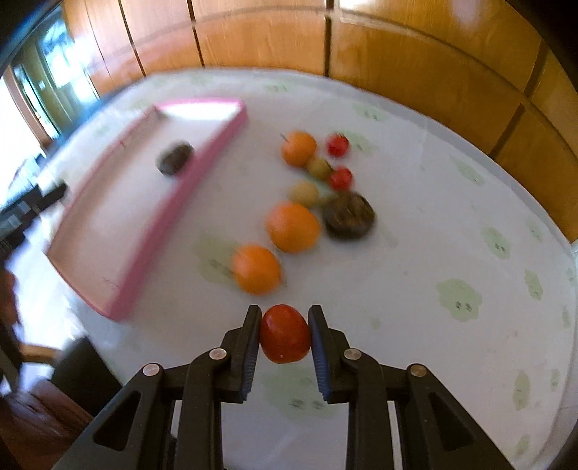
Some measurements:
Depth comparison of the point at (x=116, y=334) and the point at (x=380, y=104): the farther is the point at (x=380, y=104).
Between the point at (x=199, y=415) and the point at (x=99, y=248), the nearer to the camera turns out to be the point at (x=199, y=415).
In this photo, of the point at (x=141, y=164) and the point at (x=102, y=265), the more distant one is the point at (x=141, y=164).
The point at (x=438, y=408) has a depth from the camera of 1.9 inches.
